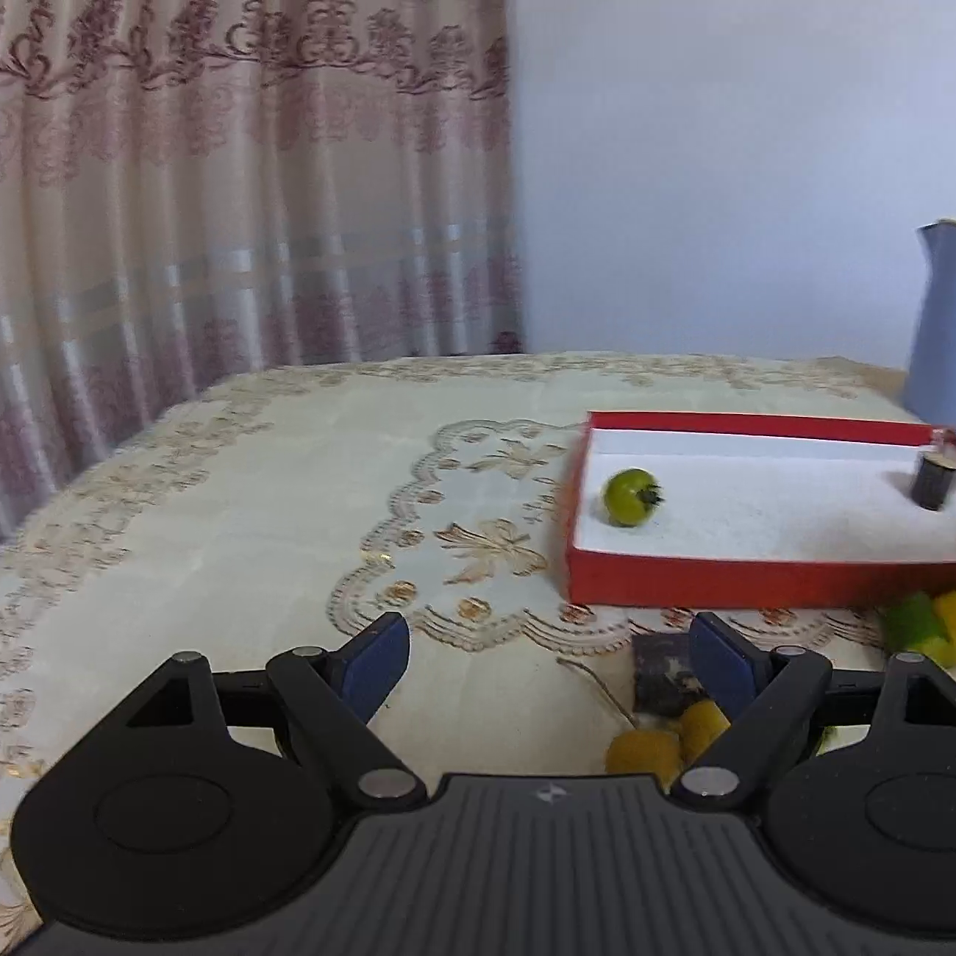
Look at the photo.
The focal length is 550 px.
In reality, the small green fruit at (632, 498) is 1.4 inches wide.
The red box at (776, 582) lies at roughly 10.0 inches from the camera.
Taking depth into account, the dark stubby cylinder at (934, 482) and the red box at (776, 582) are 7.5 inches apart.
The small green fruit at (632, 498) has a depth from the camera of 12.6 inches.
